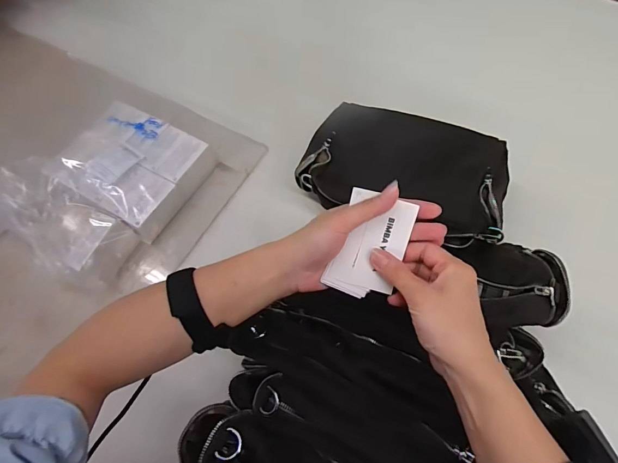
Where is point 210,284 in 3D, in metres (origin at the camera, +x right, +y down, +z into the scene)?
(-0.086, 0.046, 0.328)

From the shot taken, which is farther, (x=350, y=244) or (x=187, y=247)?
(x=187, y=247)

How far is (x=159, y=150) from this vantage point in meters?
0.597

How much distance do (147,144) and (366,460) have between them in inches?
20.92

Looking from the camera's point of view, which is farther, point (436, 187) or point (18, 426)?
point (436, 187)

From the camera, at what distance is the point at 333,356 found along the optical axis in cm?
41.5

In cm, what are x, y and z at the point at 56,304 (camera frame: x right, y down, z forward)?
(-35.5, 10.3, 53.2)

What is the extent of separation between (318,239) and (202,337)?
0.139 meters

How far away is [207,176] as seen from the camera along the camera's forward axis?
2.113 feet

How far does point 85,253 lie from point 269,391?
0.331 m

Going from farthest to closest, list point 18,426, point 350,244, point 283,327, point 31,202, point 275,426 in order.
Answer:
point 31,202 > point 283,327 > point 275,426 > point 350,244 > point 18,426

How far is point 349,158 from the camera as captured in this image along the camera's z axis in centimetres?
56.9

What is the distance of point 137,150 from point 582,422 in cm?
62.6

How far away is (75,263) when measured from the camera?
1.704 ft

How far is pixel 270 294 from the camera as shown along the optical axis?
343 mm

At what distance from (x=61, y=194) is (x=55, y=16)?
742mm

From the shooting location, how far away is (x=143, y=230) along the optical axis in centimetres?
57.1

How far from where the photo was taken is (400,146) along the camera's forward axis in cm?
57.5

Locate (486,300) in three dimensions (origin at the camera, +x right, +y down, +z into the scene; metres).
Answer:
(0.193, 0.076, 0.412)

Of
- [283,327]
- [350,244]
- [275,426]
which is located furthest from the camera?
[283,327]

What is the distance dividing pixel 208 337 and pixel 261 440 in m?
0.119

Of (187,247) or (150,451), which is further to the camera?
(187,247)

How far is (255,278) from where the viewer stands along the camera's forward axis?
1.085 ft
